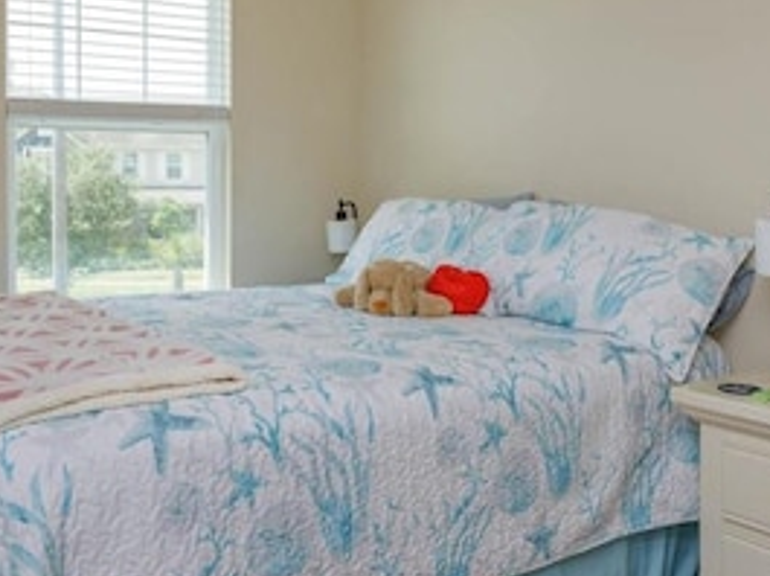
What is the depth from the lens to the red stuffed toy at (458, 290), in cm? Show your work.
Edge pixels: (425, 288), (491, 288)
Physical size parallel to the image plane ≈ 20.2 cm
Apparent size = 491 − 425 = 66 px
Focal length ≈ 940 px
Depth = focal length × physical size / apparent size = 940 × 20.2 / 66 = 287.7 cm
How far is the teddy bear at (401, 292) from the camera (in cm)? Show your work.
Edge pixels: (335, 299), (452, 306)
Physical size parallel to the image plane ≈ 36.2 cm
Apparent size = √((452 − 335)² + (306 − 299)²) = 117 px
Depth = focal length × physical size / apparent size = 940 × 36.2 / 117 = 290.8 cm
